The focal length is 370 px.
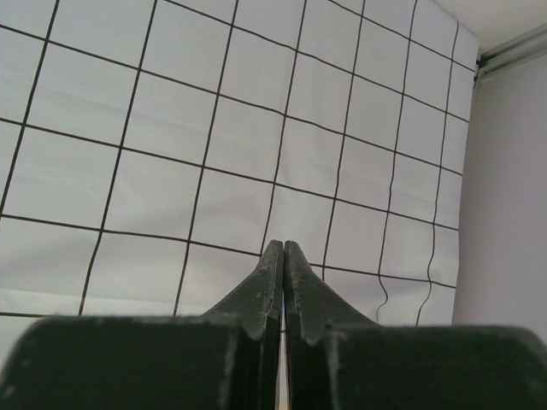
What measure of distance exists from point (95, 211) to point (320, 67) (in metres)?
0.303

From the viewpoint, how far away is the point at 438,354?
3.0 cm

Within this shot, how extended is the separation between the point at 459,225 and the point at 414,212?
0.116m

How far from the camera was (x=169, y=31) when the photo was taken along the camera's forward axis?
387 millimetres

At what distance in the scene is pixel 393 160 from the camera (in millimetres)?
484

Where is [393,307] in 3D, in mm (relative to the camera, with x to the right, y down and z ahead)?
(154, 131, 464)

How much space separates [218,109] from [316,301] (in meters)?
0.349

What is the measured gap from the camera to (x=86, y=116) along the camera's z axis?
35.5 centimetres

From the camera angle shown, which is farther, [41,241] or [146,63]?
[146,63]

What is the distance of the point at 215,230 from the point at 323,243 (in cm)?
13.1

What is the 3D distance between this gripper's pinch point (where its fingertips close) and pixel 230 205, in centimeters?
25.6

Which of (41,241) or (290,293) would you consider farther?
(41,241)

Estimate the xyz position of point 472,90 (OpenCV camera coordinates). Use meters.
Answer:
(0.304, -0.176, 0.548)

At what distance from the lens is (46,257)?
13.18 inches

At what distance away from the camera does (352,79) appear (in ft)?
1.531

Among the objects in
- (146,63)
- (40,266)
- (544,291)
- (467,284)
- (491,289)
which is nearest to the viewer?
(40,266)

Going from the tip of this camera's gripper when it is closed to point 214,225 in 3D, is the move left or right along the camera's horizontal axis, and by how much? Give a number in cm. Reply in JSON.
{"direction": "left", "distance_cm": 6.5}

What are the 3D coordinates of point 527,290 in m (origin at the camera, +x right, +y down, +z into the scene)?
(0.310, 0.105, 0.433)

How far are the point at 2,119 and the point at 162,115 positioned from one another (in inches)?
5.36

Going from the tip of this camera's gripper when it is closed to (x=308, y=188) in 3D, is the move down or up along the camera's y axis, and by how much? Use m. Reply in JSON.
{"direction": "up", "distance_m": 0.037}

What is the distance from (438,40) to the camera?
0.525 m

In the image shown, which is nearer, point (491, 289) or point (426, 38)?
point (491, 289)

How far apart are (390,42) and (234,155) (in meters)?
0.276

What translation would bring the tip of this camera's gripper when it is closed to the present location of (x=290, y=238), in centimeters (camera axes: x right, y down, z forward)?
(1.5, 2.1, 27.1)

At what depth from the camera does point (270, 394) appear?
0.197 ft

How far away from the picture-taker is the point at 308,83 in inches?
17.46

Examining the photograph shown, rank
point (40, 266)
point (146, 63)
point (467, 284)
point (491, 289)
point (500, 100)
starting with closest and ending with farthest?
point (40, 266) < point (146, 63) < point (491, 289) < point (467, 284) < point (500, 100)
